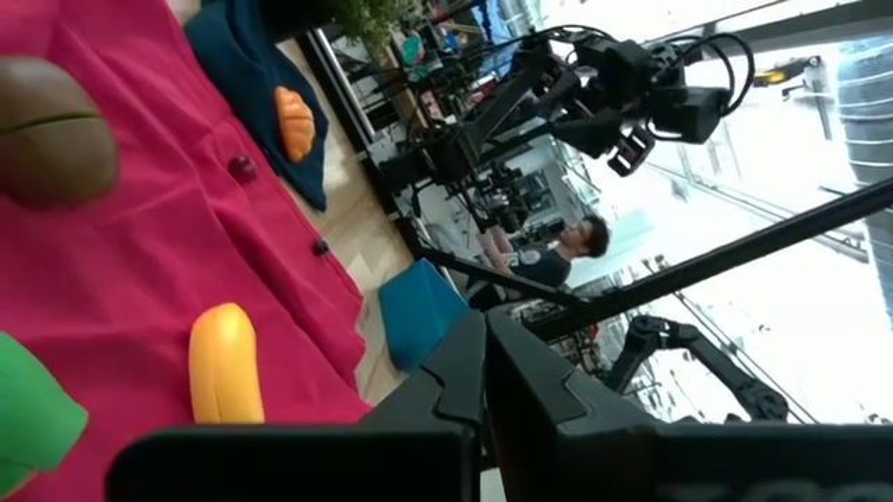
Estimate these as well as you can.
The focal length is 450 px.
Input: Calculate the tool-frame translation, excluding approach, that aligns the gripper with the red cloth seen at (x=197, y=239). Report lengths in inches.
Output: The alignment correction needed for the red cloth seen at (x=197, y=239) in the gripper's frame is 6.7 inches left and 1.3 inches down.
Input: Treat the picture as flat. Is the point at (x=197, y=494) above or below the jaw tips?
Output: In the picture, the point at (x=197, y=494) is below the jaw tips.
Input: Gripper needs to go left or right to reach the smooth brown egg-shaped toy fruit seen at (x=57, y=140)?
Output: I'm going with left.
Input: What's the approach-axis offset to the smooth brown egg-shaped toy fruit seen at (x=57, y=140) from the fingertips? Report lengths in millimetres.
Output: Approx. 94 millimetres.
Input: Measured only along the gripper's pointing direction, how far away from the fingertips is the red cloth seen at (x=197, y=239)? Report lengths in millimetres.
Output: Something like 173 millimetres.
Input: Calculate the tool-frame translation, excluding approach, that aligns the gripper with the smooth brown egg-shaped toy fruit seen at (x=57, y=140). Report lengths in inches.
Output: It's 6.8 inches left and 1.4 inches up in the gripper's frame.
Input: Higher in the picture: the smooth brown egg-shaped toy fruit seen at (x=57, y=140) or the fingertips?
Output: In the picture, the smooth brown egg-shaped toy fruit seen at (x=57, y=140) appears higher than the fingertips.
